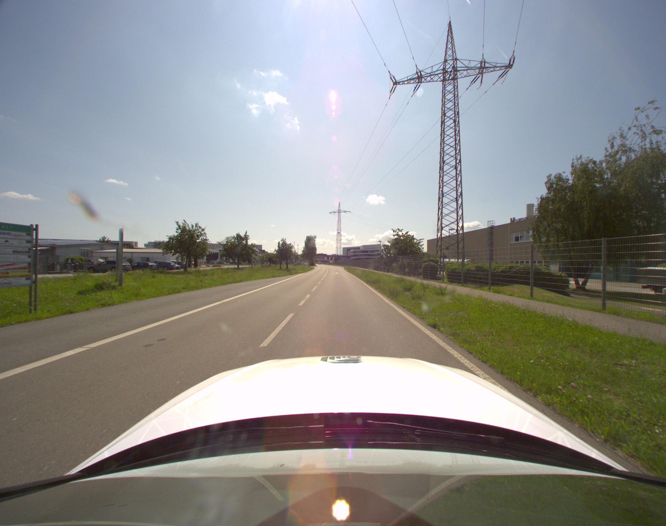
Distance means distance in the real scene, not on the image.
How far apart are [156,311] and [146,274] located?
591 inches

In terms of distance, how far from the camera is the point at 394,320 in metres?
6.52

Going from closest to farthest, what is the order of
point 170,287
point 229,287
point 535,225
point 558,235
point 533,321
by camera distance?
point 533,321 < point 170,287 < point 229,287 < point 558,235 < point 535,225

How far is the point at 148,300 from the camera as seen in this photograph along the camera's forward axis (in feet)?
35.5

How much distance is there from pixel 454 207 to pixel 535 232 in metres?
16.8

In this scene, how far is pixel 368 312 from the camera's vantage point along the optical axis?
7.49 metres

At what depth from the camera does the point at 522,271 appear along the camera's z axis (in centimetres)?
1548

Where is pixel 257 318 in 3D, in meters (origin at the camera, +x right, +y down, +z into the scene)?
(-2.23, 1.57, 6.91)

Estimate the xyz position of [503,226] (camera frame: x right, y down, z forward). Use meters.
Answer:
(34.62, -7.24, 52.15)

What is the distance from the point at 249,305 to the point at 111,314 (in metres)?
4.10

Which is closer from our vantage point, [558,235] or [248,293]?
[248,293]

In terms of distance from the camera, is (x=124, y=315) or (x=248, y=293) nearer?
(x=124, y=315)

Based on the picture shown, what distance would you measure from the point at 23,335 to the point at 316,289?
10.7 m

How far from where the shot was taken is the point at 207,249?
26180 millimetres

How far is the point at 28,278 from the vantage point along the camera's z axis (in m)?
7.53

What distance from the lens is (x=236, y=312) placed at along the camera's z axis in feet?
25.7

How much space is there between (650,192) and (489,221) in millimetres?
42291

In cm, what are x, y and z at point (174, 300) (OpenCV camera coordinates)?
(-693, 165, 1062)

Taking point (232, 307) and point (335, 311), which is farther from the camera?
point (232, 307)

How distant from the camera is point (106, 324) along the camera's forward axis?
257 inches

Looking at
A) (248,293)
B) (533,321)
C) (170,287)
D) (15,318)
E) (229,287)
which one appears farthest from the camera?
(229,287)

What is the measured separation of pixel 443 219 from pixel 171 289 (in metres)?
30.8

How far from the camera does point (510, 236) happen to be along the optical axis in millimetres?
50168
